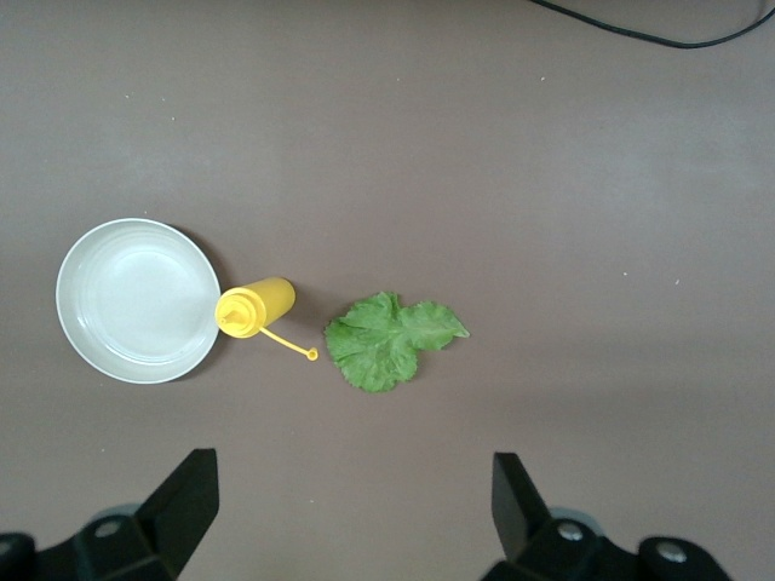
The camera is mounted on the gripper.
Input: Horizontal direction for moving the yellow squeeze bottle to the green lettuce leaf? (left/right)
Output: Right
Input: With an aperture of 0.2 m, is the gripper too narrow for the green lettuce leaf? Return a boolean.
Output: False
Input: To bring the green lettuce leaf to the beige-white plate near 139,301, should the robot move it toward the left or the right side of the image?
Output: Left
